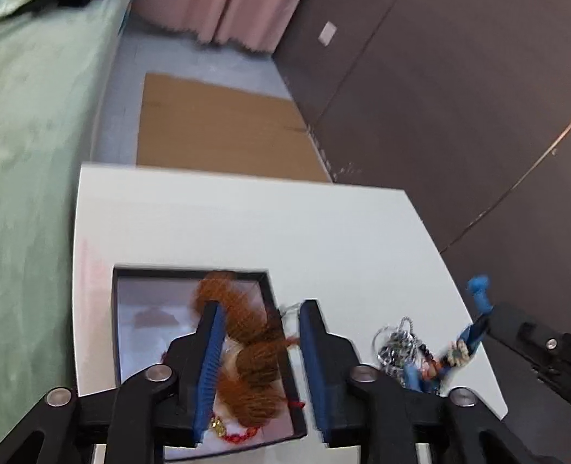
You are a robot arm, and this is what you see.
### Along the viewing direction, how far away is point (x=377, y=26)? Reply in plain English.
The z-distance from the camera to point (x=377, y=26) is 99 cm.

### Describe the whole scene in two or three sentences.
A dark gripper reaches in from the bottom of the view over a white tabletop. Beneath it is a dark-rimmed, open container holding a brown, fuzzy-looking item and some red strands, with a small pile of mixed trinkets off to the right. A flat brown panel, a pale green surface and a dark wall can be seen around the table.

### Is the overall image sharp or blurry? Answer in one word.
Blurry

### Estimate the distance from the camera to point (x=251, y=319). Reply in plain English.
Seen from the camera, point (x=251, y=319) lies at a depth of 12 cm.

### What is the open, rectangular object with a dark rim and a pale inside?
A box or tray

### Is the camera more than 87 cm away from point (x=100, y=55)?
no

### Tell me which of the white table at (x=256, y=219) and point (x=353, y=213) sits nearer to the lens. Reply in plain English.
In the depth comparison of the white table at (x=256, y=219) and point (x=353, y=213), the closer one is the white table at (x=256, y=219).

